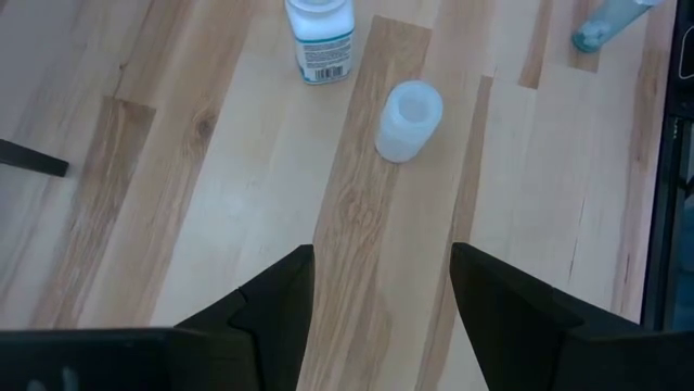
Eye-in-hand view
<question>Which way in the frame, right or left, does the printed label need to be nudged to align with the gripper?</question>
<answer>Right</answer>
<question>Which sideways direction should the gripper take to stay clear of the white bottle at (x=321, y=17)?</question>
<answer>Right</answer>
